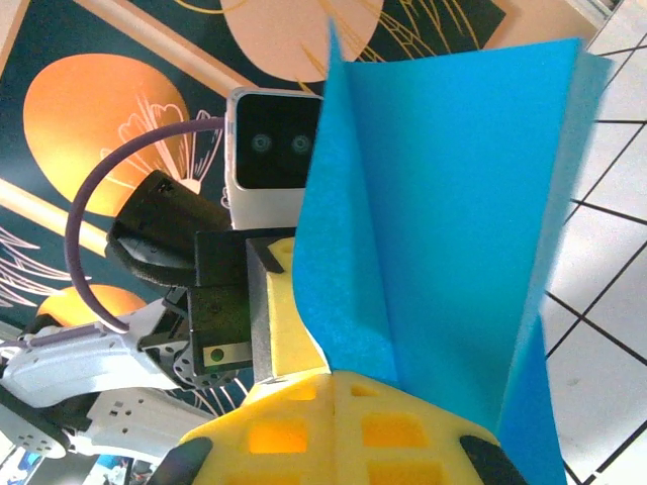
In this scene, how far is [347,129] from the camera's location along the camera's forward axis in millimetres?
109

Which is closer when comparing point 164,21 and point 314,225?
point 314,225

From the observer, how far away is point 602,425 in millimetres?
301

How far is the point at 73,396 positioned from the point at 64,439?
1.62 inches

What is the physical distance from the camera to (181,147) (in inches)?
24.98

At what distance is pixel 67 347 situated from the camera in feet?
1.126

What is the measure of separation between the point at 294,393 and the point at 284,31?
25.70 inches

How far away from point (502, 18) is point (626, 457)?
62.1 cm

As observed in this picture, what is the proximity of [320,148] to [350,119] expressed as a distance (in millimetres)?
13

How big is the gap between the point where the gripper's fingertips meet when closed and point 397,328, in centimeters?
3.1

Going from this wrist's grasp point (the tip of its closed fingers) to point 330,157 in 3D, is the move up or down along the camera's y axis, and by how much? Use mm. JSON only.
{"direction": "up", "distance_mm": 58}

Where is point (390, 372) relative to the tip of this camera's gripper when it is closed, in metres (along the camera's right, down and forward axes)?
(0.018, 0.002, 0.024)

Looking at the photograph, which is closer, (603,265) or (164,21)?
(603,265)

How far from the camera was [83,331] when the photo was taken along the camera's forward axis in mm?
347

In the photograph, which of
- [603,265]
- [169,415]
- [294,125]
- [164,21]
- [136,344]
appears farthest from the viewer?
[164,21]

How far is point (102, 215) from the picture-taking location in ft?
2.191

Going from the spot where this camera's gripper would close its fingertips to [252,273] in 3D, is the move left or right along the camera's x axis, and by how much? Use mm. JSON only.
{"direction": "left", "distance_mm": 29}

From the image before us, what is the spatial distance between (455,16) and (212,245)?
0.632 metres

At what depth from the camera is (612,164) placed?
0.425m

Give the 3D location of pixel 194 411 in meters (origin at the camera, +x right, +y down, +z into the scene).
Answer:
(-0.139, 0.178, 0.429)

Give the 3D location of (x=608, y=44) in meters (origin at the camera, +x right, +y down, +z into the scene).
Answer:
(0.386, -0.274, 0.536)

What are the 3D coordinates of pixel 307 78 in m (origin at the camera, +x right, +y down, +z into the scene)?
(-0.025, -0.271, 0.641)

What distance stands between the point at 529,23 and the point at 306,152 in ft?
2.092

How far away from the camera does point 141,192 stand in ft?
0.768

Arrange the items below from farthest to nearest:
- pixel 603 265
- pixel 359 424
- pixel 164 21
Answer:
1. pixel 164 21
2. pixel 603 265
3. pixel 359 424

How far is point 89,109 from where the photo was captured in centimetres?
63.9

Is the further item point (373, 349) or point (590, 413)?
point (590, 413)
